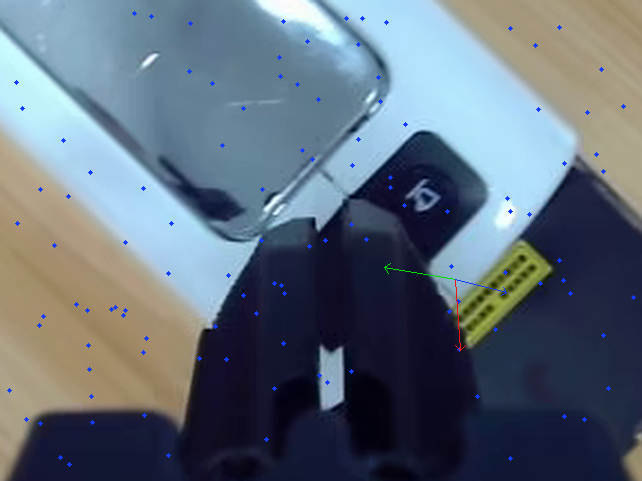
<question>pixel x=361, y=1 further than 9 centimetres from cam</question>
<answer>Yes.</answer>
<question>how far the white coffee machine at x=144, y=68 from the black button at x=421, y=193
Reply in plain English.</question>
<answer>In the real scene, the white coffee machine at x=144, y=68 and the black button at x=421, y=193 are separated by 6.4 centimetres, point to point.</answer>
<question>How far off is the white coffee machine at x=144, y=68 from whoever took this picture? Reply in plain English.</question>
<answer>Seen from the camera, the white coffee machine at x=144, y=68 lies at a depth of 14.0 centimetres.</answer>
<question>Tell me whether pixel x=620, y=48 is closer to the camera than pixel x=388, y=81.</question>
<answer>No.</answer>
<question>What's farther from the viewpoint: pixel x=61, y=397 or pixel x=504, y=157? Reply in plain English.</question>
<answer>Checking pixel x=61, y=397 against pixel x=504, y=157, the farther from the camera turns out to be pixel x=61, y=397.</answer>
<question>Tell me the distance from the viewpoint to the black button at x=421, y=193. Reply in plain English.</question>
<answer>From the viewpoint of this photo, the black button at x=421, y=193 is 13.4 centimetres away.</answer>
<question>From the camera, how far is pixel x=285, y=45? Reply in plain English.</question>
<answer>Pixel x=285, y=45 sits 13.7 centimetres from the camera.</answer>
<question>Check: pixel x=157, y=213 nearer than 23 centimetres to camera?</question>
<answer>Yes.</answer>
